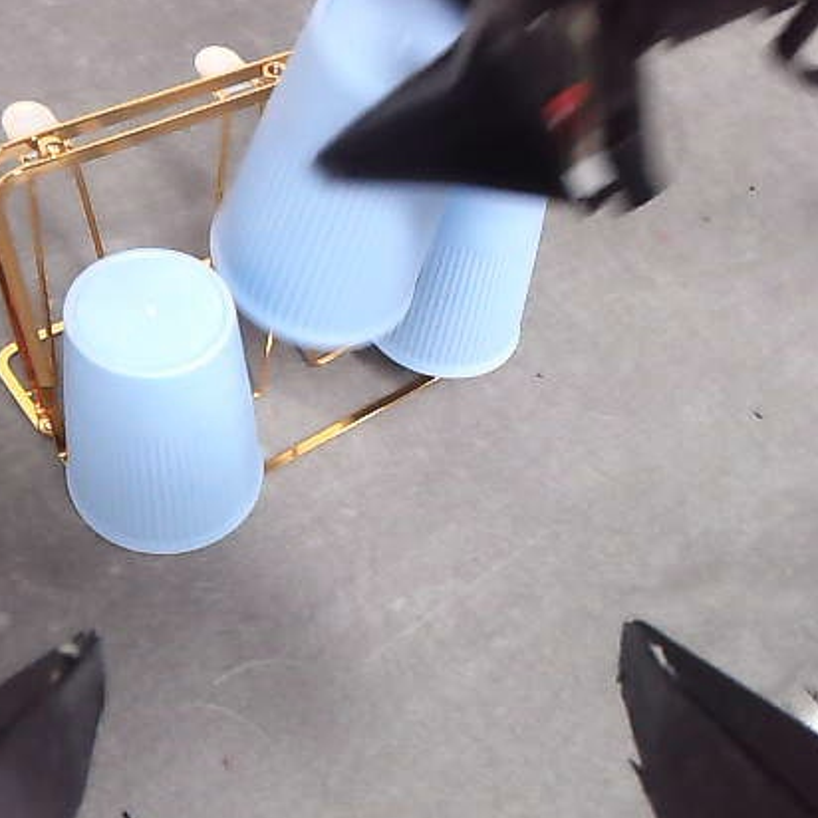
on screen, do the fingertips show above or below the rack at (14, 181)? In the frame, the fingertips are below the rack at (14, 181).
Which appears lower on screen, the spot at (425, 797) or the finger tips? The spot at (425, 797) is lower in the 2D image.
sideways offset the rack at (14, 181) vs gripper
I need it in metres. 0.118 metres to the left, approximately.
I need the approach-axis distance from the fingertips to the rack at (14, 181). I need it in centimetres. About 20.8 centimetres, forward only.
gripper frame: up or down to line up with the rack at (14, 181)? Move the gripper up.
